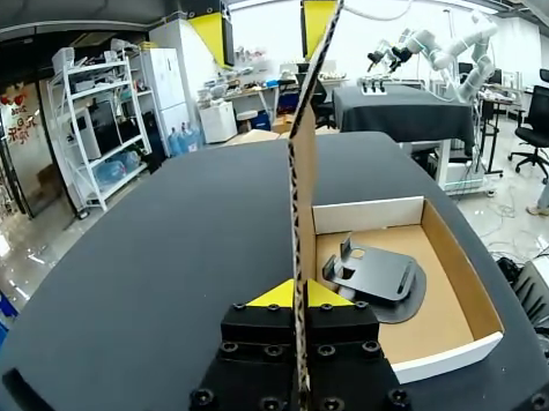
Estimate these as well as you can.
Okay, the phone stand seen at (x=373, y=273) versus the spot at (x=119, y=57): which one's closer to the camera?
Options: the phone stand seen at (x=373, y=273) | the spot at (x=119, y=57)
the phone stand seen at (x=373, y=273)
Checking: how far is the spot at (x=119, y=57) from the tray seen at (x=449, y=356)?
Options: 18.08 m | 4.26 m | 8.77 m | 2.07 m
4.26 m
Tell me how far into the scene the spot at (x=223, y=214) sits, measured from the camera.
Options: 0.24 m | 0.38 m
0.38 m
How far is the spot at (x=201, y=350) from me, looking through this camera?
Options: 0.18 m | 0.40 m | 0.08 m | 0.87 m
0.18 m
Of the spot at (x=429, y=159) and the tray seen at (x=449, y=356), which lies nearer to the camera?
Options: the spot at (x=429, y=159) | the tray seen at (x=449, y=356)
the tray seen at (x=449, y=356)
